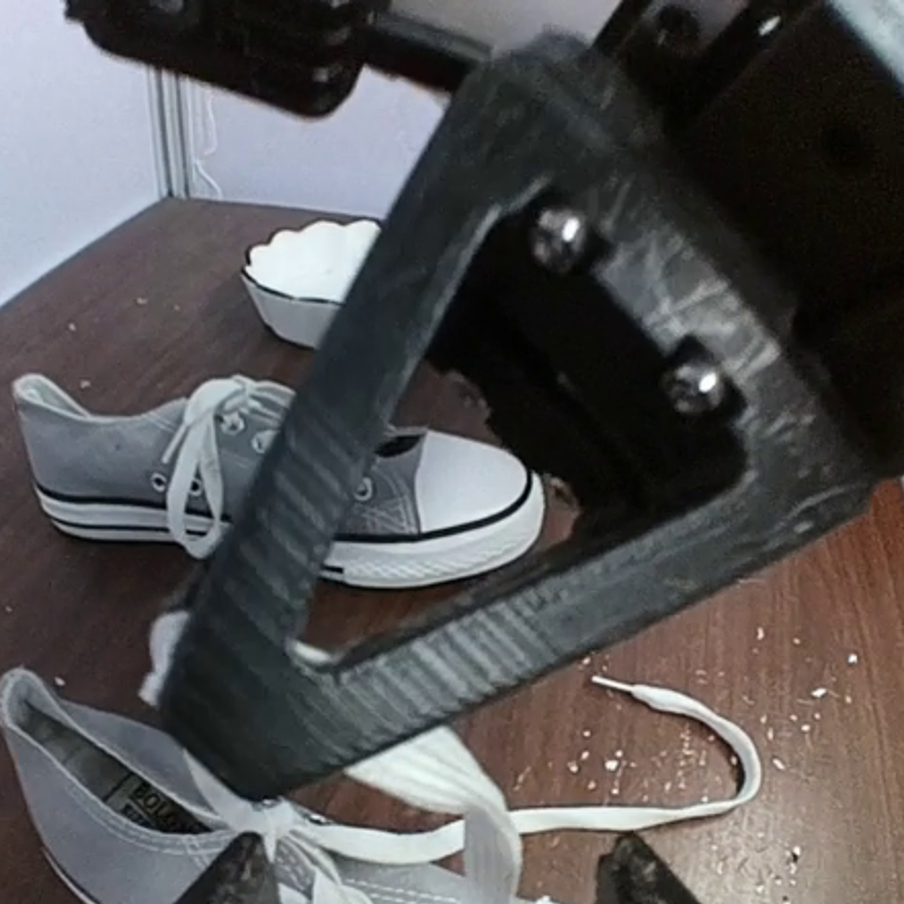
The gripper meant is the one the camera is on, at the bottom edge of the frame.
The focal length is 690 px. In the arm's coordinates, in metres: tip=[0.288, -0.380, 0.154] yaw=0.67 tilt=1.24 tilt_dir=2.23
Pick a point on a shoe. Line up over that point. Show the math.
Shoe: at (445, 507)
Going straight down, the gripper lands at: (437, 870)
Offset right in the picture ≈ 0.007 m
Offset up in the picture ≈ 0.181 m
Picture right, in the arm's axes = (cos(yaw), sin(yaw)) = (cos(0.67), sin(0.67)) = (0.784, 0.621)
Picture up, in the arm's axes = (-sin(yaw), cos(yaw)) = (-0.621, 0.784)
Move = offset right × picture right + offset up × picture up = 0.007 × (0.784, 0.621) + 0.181 × (-0.621, 0.784) = (-0.107, 0.146) m
Target = tip + move = (0.288, -0.380) + (-0.107, 0.146) = (0.181, -0.234) m
Length of the move = √((-0.107)² + 0.146²) = 0.181 m
Lined up before the move (within 0.02 m)? 0.181 ≥ 0.02, so no
